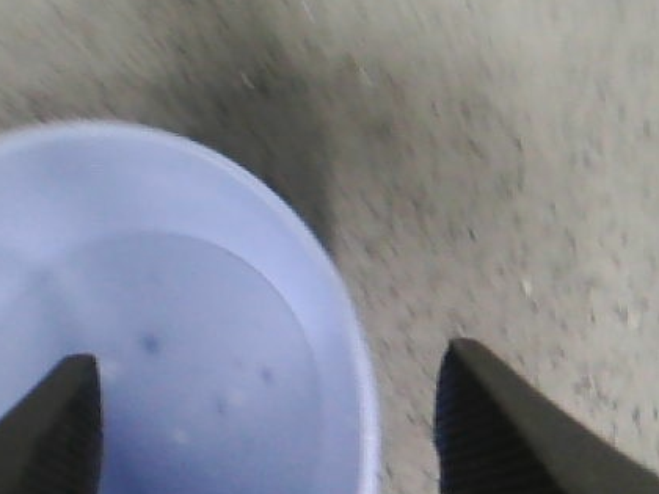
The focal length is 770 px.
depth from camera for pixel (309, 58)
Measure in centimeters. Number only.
26

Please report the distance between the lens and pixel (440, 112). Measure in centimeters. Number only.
25

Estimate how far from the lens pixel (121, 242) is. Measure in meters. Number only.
0.24

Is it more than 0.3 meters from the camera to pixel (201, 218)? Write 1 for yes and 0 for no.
0

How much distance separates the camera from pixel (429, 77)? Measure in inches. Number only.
10

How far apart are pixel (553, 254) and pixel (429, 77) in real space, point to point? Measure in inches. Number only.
3

